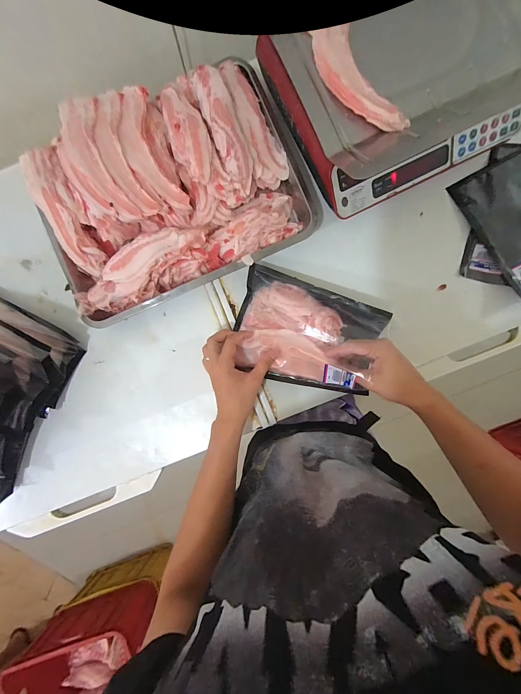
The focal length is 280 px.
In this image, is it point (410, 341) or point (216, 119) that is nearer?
point (216, 119)

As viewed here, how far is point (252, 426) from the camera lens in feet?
1.666

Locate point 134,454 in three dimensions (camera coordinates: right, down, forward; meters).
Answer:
(-0.230, 0.196, 0.505)

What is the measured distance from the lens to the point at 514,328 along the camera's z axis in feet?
1.626

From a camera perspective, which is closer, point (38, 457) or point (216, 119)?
point (216, 119)

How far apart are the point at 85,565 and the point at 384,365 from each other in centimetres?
192.3

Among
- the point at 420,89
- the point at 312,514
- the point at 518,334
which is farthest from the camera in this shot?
the point at 518,334

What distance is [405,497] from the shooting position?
1.046ft

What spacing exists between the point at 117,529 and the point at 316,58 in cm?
197.9

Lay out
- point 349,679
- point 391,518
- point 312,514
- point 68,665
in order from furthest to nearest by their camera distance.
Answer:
point 68,665 > point 312,514 > point 391,518 > point 349,679

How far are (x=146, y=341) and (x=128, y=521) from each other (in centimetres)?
148.5

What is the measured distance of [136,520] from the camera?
152.0cm

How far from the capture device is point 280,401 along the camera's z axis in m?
0.508

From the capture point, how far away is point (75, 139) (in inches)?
16.08

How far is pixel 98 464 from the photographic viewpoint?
51.9cm

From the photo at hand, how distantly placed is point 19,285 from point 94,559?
1.635 m

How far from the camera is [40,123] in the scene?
555 millimetres

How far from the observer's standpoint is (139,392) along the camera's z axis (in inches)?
19.86

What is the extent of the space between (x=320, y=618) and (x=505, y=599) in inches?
4.97

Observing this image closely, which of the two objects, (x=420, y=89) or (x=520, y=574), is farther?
(x=420, y=89)

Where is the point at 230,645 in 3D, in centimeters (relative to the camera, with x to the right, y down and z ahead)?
(-2.3, 22.8, 21.2)

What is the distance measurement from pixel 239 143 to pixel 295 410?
1.500ft

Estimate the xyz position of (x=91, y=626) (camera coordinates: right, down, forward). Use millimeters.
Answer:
(-700, 1161, 1148)
